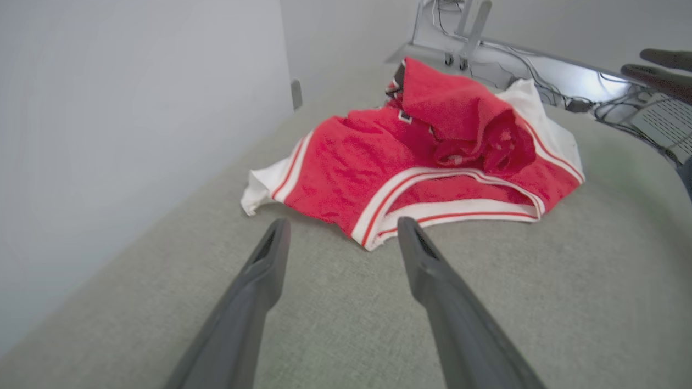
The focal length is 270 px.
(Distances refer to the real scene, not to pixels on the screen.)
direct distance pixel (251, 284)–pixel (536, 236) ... 26.7 cm
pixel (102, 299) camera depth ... 19.8 cm
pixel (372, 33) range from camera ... 71.5 cm
